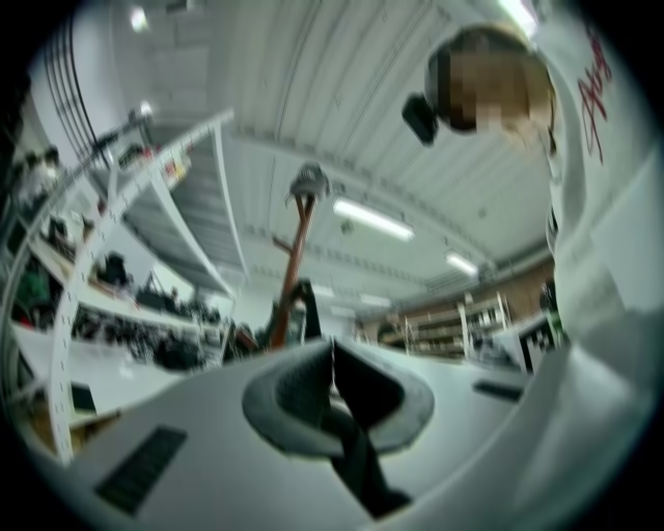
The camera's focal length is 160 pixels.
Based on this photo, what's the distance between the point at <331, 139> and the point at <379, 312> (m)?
4.93
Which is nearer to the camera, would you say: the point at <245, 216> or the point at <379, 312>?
point at <245, 216>
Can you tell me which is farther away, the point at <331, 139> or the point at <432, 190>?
point at <432, 190>
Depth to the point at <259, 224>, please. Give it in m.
2.79
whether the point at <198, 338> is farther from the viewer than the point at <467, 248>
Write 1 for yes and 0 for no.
0
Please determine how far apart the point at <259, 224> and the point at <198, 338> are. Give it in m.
2.17
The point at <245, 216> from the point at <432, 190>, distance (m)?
3.04
